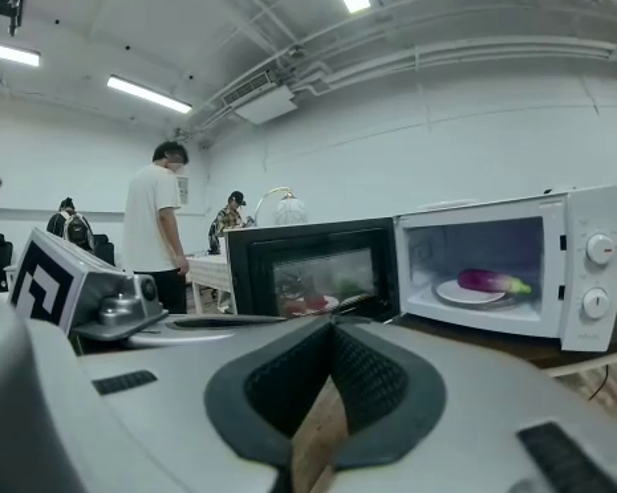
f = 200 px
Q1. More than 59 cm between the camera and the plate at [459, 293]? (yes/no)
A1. No.

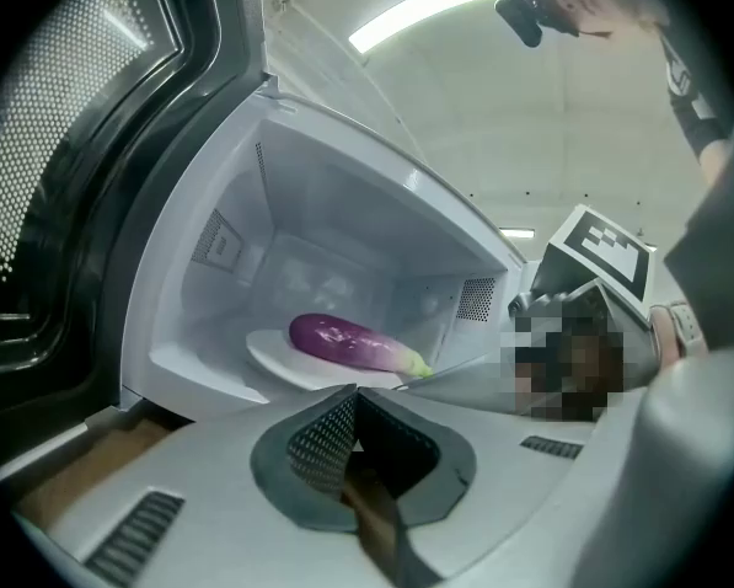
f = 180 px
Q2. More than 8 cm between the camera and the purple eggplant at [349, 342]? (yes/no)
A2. Yes.

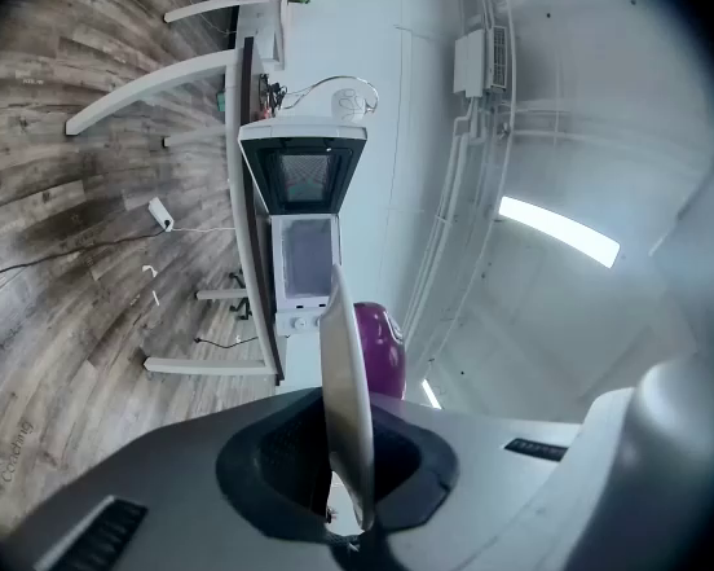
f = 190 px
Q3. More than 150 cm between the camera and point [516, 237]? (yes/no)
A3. Yes.

